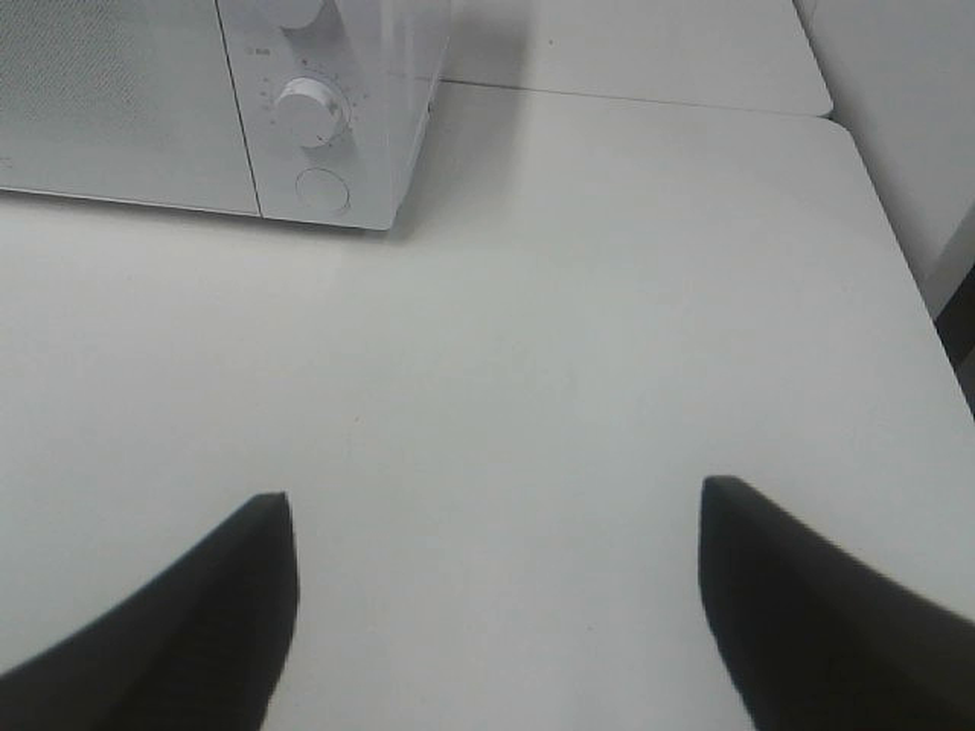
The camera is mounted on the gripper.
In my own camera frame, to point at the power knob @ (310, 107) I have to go up.
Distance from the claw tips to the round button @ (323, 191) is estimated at 42.9 centimeters.
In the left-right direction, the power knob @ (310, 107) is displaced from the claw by 9.7 centimeters left.
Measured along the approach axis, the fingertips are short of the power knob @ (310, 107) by 36.7 centimeters.
